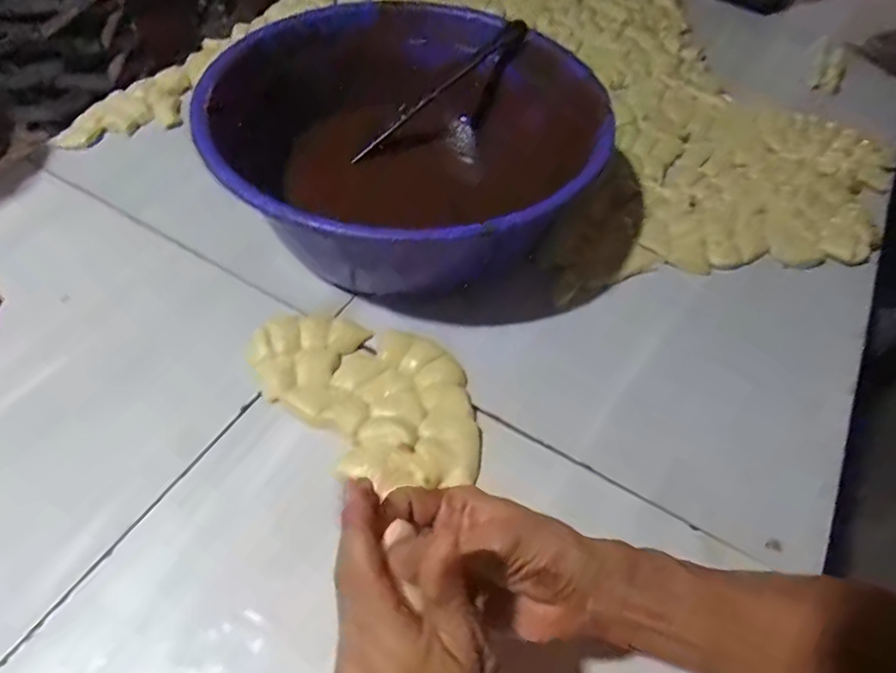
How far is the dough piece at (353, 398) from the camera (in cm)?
53.0
